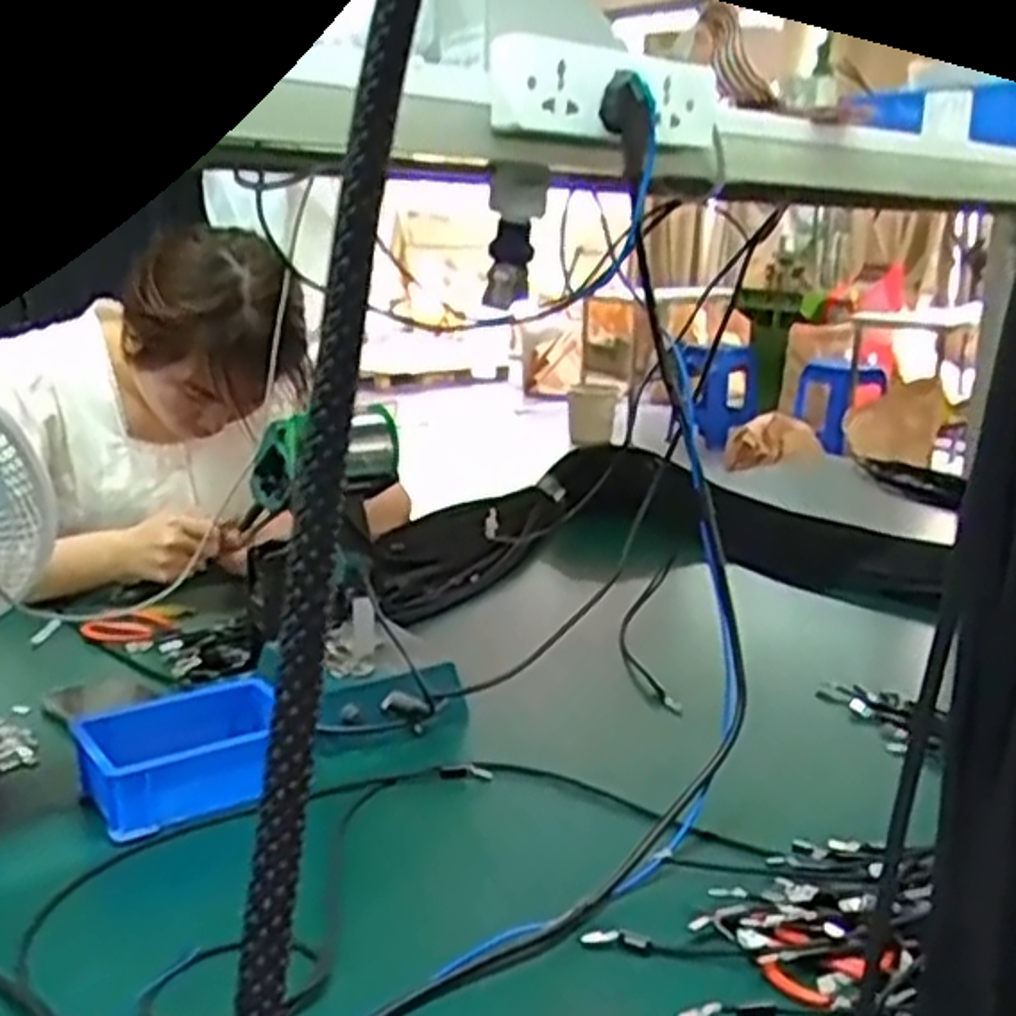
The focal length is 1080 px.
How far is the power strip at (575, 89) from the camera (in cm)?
64.6
